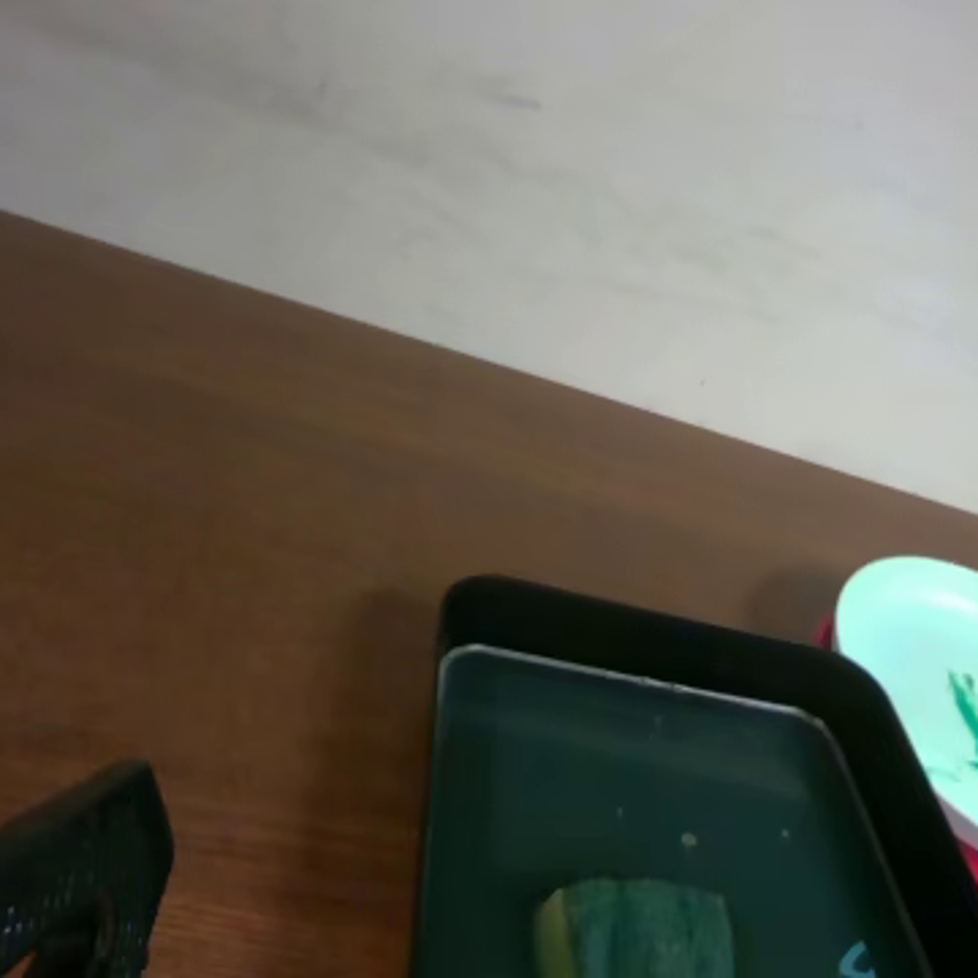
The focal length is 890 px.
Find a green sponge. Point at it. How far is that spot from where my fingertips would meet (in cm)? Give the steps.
Where the fingertips would meet: pixel (601, 803), depth ≈ 9.5 cm
Green sponge: pixel (620, 927), depth ≈ 25.9 cm
Ahead = object depth - fingertip depth = 25.9 - 9.5 = 16.4 cm
Right of the fingertips ≈ 0.4 cm
Down from the fingertips ≈ 9.5 cm
Straight-line distance = √(ahead² + right² + down²) = √(16.4² + 0.4² + 9.5²) = 19.0 cm
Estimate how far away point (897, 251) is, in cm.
59.4
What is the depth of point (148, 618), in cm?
32.1
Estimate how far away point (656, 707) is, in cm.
36.1
